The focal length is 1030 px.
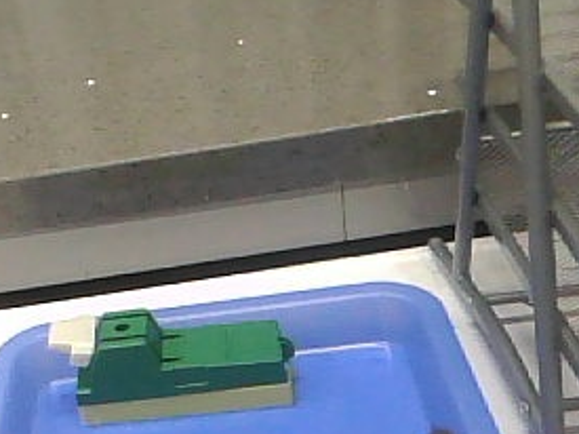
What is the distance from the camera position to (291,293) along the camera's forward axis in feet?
2.00

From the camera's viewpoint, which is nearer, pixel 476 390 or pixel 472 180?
pixel 476 390

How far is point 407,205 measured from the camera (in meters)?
0.70

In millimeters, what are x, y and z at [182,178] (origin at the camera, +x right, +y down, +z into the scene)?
(-68, -25, 659)

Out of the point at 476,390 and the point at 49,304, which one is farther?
the point at 49,304

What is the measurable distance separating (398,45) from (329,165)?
145 mm

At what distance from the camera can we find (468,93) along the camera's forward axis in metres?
0.56

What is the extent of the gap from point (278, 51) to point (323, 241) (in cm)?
16.8

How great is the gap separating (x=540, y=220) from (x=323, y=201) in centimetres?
23.9

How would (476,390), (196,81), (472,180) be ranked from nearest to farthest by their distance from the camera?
(476,390)
(472,180)
(196,81)

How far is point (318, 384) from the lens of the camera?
0.58m

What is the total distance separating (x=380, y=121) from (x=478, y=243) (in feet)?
0.34

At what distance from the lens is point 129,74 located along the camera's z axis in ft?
2.57

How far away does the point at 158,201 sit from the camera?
0.67 meters

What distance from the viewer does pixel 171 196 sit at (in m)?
0.67

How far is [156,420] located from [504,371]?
0.622ft

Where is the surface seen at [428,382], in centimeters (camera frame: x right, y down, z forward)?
(7.2, 8.7, 55.6)

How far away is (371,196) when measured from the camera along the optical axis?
2.269 feet

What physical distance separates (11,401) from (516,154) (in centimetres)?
29.4

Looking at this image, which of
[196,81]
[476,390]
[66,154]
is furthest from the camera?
[196,81]

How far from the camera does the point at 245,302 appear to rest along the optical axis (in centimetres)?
60.9

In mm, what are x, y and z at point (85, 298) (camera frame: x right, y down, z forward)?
(-139, 55, 695)
